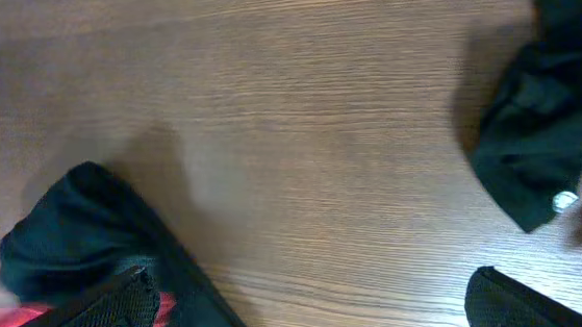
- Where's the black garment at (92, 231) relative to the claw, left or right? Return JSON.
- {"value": "left"}
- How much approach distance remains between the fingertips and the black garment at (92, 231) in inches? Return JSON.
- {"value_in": 7.1}
